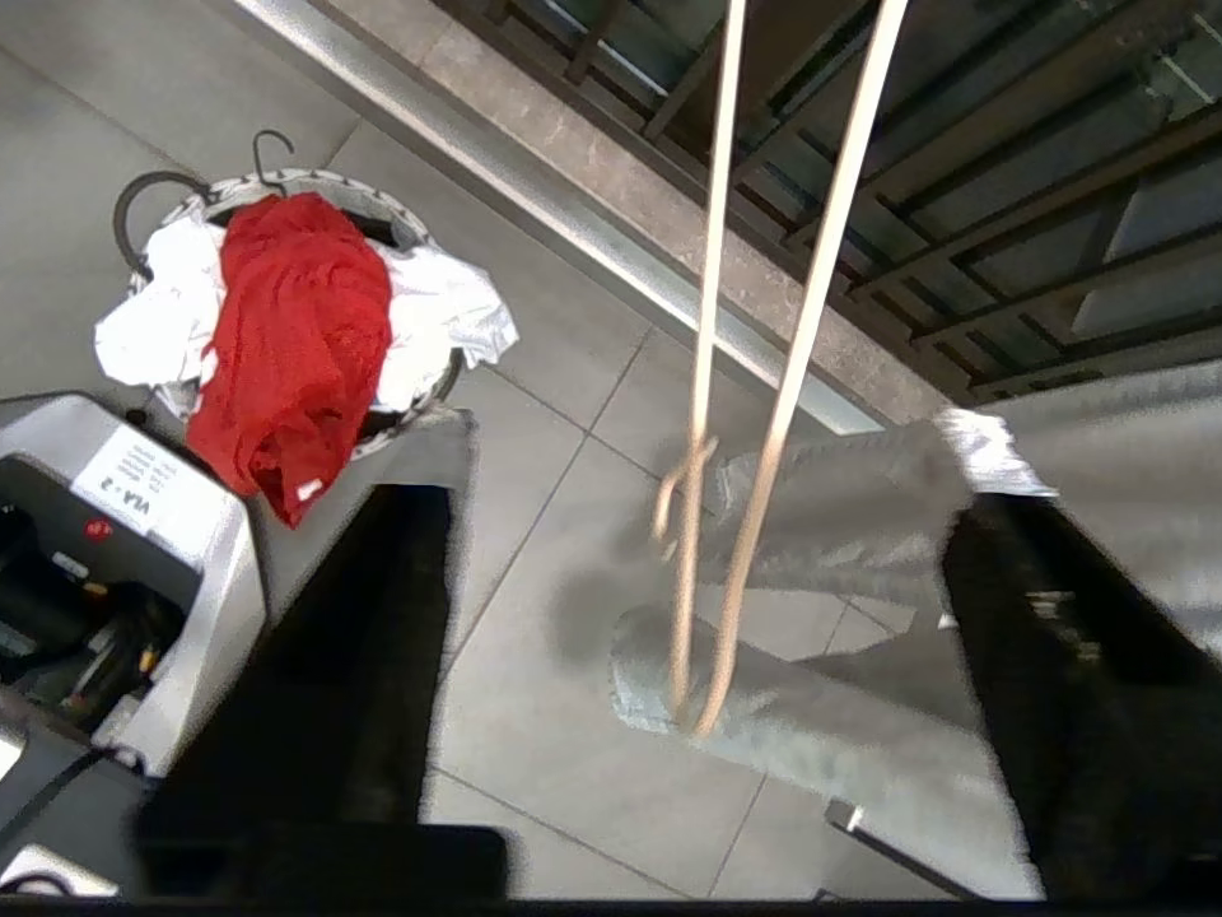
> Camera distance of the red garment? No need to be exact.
about 99 cm
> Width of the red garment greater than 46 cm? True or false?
false
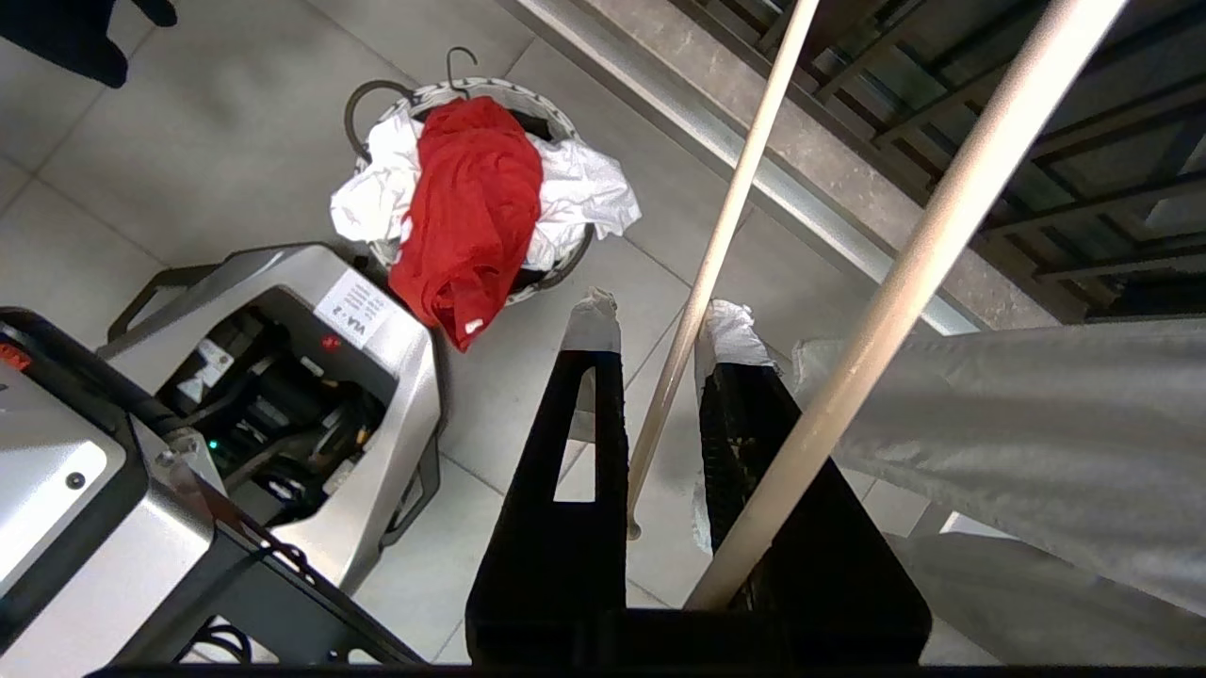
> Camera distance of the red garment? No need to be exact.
about 96 cm
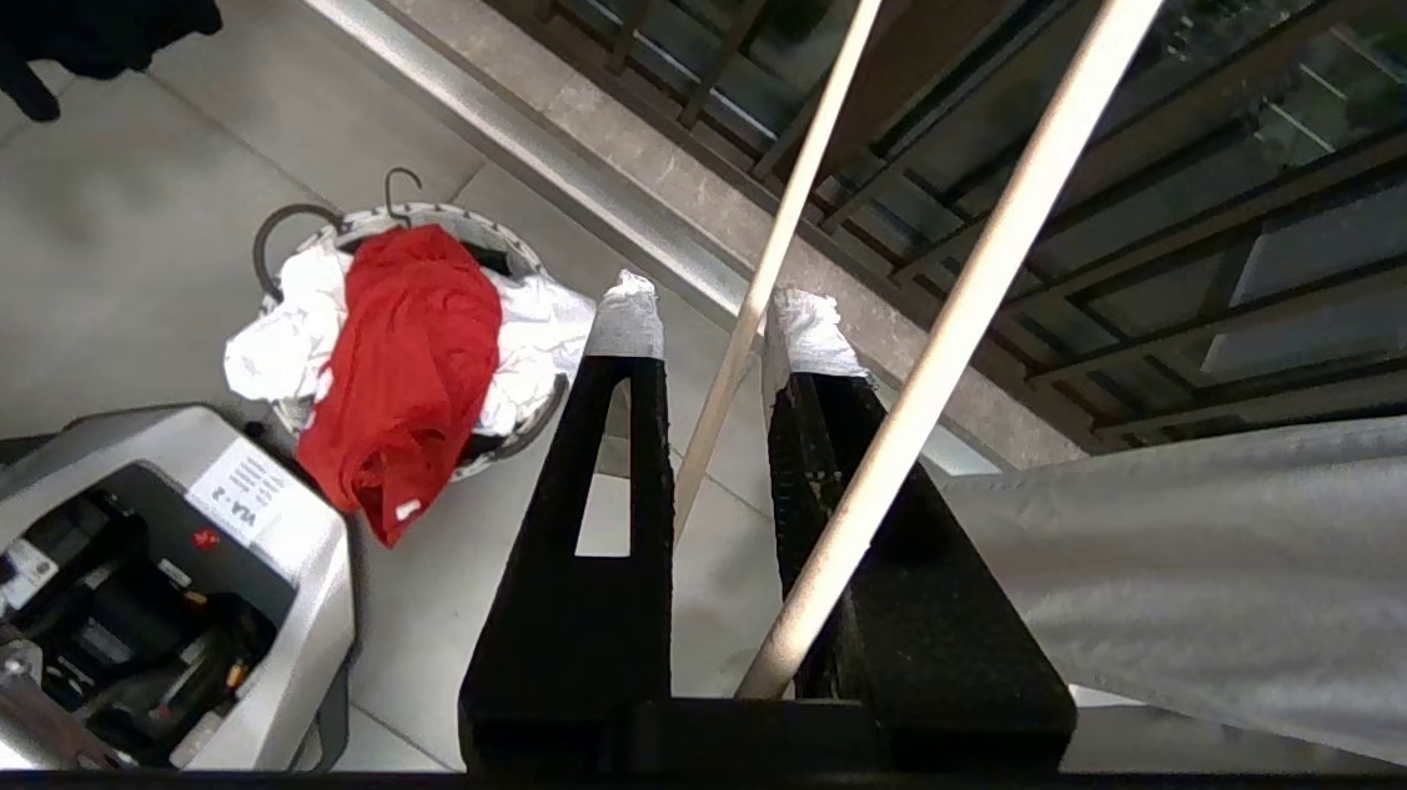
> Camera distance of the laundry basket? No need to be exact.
about 113 cm
